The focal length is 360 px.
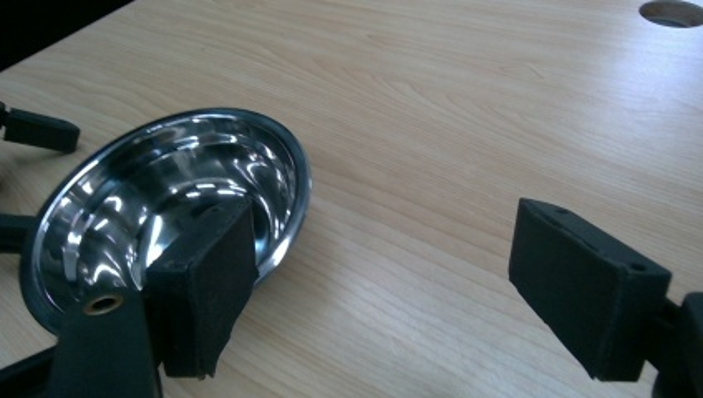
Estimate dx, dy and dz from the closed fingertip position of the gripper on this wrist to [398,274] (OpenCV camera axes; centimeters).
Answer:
(1.6, 3.3, 7.5)

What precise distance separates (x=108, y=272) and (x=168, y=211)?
0.05 m

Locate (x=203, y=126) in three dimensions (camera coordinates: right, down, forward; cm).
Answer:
(-8.8, -4.3, 21.5)

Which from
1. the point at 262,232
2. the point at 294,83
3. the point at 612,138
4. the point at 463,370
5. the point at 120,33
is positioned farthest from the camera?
the point at 120,33

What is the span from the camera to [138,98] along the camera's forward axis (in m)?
0.32

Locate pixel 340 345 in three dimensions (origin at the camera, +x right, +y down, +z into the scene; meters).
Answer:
(-0.005, 0.069, 0.169)

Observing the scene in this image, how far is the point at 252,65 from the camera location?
12.95 inches

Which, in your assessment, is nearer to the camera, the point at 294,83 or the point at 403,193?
the point at 403,193

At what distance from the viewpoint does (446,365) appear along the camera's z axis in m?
0.16

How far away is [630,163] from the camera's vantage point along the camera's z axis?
215 mm

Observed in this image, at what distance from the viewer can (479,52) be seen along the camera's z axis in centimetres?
30.3

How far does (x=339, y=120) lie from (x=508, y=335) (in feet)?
0.59

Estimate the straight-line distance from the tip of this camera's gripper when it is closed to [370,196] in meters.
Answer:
0.11

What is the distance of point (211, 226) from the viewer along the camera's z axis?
0.260ft

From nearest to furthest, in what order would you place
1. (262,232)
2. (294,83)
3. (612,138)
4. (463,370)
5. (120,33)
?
(463,370) → (262,232) → (612,138) → (294,83) → (120,33)

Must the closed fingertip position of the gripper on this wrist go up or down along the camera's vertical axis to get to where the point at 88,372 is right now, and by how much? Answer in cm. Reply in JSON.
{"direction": "down", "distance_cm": 1.7}

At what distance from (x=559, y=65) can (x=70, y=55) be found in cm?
47.9

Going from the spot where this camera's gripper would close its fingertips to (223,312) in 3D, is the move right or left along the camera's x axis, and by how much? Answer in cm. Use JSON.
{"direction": "left", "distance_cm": 3.6}

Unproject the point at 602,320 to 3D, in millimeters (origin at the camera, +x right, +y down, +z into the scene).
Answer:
(48, 23, 68)

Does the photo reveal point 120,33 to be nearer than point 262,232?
No

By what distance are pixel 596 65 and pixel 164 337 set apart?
332 millimetres

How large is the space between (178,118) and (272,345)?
14.1 centimetres

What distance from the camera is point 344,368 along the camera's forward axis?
0.16 meters

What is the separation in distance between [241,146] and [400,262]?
0.375 ft

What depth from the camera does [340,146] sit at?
0.25 meters

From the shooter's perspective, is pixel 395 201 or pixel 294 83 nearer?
pixel 395 201

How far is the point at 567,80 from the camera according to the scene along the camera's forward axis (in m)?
0.27
